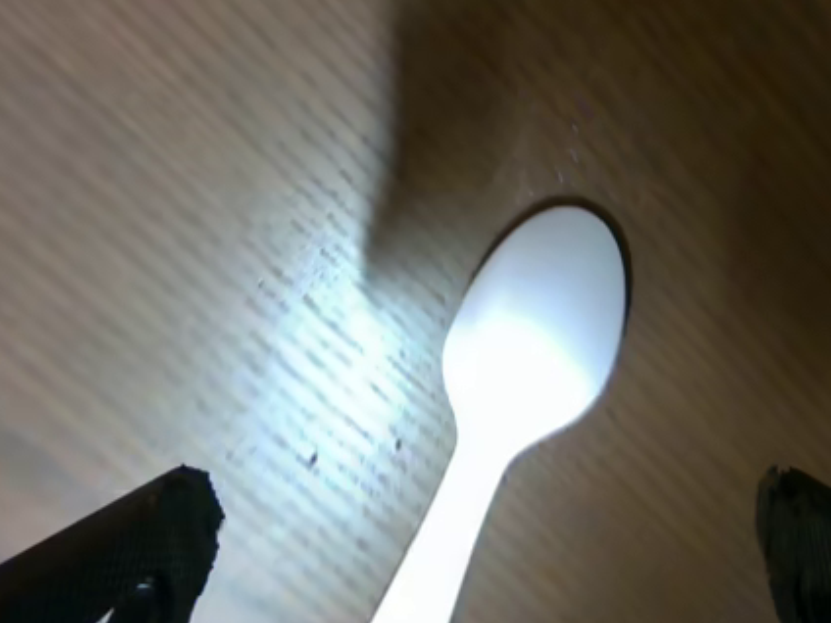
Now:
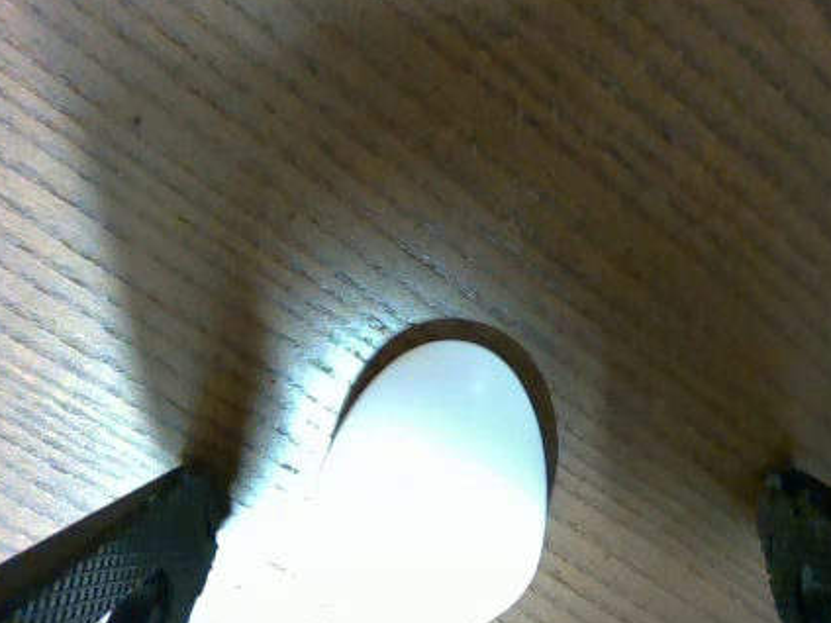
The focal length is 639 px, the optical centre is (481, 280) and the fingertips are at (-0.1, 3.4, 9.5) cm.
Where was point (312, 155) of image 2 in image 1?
[509, 68]
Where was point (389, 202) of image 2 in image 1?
[551, 108]
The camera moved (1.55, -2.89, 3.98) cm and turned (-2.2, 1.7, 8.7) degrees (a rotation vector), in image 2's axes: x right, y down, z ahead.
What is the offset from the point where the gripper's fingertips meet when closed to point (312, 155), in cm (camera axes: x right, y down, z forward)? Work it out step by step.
In image 1: (509, 68)
Lens distortion: small
Without the rotation = (509, 68) rotated by (2.2, -1.7, -8.7) degrees = (456, 40)
Disparity in x = 456 - 312 = 144 px
Pixels from centre = 456 - 481 = -25 px
Depth = (focal length · move right - pixels from centre · move ahead) / disparity = (639 · 1.55 - (-25) · 3.98) / 144 = (990.45 - (-99.5)) / 144 = 1089.95 / 144 = 7.6 cm
Right of the camera = (x - centre x) · depth / focal length = (312 - 481) · 7.6 / 639 = -2.0 cm
Down from the camera = (y - centre y) · depth / focal length = (155 - 280) · 7.6 / 639 = -1.5 cm
From the fingertips = (right, down, depth) - fingertips = (-2.0, -1.5, 7.6) - (-0.1, 3.4, 9.5) = (-1.9, -4.9, -1.9) cm
If I closed now, would that point be between the fingertips? no
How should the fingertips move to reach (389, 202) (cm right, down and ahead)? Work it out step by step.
In image 1: (551, 108)
Lens distortion: small
Without the rotation = (551, 108) rotated by (2.2, -1.7, -8.7) degrees = (504, 75)
Disparity in y = 75 - 202 = -127 px
Pixels from centre = 75 - 280 = -205 px
Depth = (focal length · move down - pixels from centre · move ahead) / disparity = (639 · (-2.89) - (-205) · 3.98) / (-127) = (-1846.71 - (-815.9)) / (-127) = -1030.81 / (-127) = 8.1 cm
Right of the camera = (x - centre x) · depth / focal length = (389 - 481) · 8.1 / 639 = -1.2 cm
Down from the camera = (y - centre y) · depth / focal length = (202 - 280) · 8.1 / 639 = -1.0 cm
From the fingertips = (right, down, depth) - fingertips = (-1.2, -1.0, 8.1) - (-0.1, 3.4, 9.5) = (-1.1, -4.4, -1.4) cm
If I closed now, would that point be between the fingertips? no
